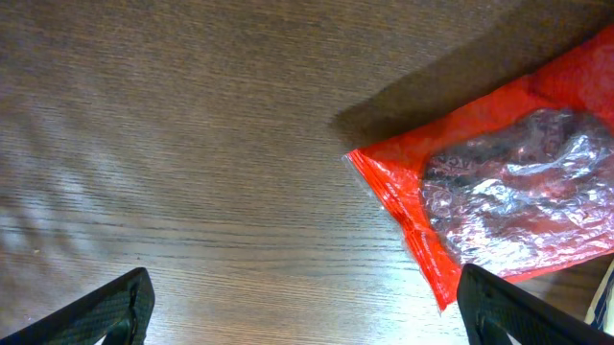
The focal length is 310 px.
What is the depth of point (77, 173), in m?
0.170
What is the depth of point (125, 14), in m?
0.137
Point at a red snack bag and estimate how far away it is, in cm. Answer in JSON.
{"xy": [491, 181], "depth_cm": 13.9}
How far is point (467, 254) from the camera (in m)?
0.155
